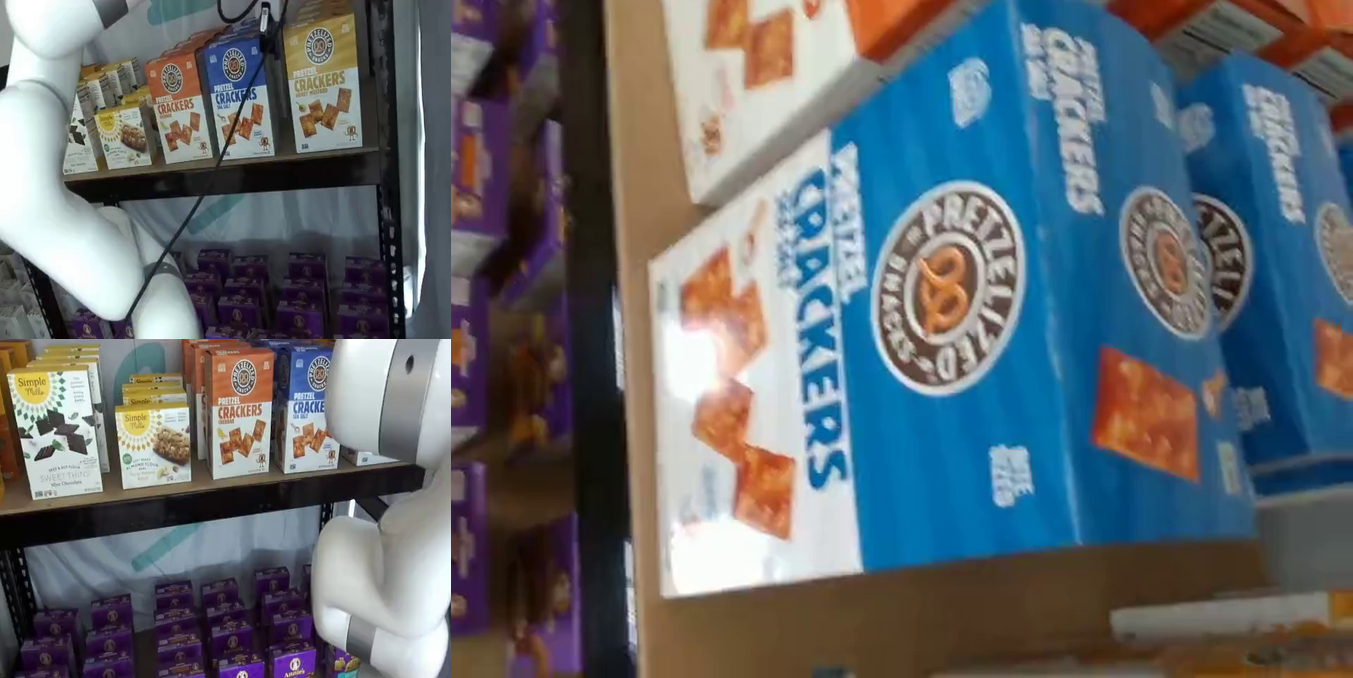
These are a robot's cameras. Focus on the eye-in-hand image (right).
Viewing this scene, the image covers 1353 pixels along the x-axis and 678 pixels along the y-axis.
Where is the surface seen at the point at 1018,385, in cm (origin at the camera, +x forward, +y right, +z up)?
(20.1, 2.5, -0.7)

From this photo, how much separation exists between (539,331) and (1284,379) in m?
0.800

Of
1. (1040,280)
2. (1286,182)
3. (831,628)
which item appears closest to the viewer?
(1040,280)

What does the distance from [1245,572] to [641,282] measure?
0.462 metres

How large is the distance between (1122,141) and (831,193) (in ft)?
0.302

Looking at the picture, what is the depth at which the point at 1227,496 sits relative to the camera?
212mm

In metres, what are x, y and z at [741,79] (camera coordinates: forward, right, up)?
(0.359, -0.072, 0.115)

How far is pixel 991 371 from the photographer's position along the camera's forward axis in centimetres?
20.8

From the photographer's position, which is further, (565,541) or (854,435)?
(565,541)

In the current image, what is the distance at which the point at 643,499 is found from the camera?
34.4cm

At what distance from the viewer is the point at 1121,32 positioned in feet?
0.791

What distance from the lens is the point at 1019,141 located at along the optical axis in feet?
0.690

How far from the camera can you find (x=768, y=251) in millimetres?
294

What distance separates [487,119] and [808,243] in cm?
69.1

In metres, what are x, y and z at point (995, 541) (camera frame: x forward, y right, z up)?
(0.200, 0.019, -0.044)

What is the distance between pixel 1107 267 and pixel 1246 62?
5.64 inches

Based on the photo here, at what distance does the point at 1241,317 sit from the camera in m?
0.283

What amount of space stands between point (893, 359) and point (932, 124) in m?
0.066

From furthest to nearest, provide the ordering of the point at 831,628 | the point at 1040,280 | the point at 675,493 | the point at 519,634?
1. the point at 519,634
2. the point at 831,628
3. the point at 675,493
4. the point at 1040,280

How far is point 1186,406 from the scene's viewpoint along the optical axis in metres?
0.210

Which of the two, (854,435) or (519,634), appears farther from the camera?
(519,634)

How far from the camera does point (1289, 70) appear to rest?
38.0cm

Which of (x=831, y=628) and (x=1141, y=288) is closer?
(x=1141, y=288)
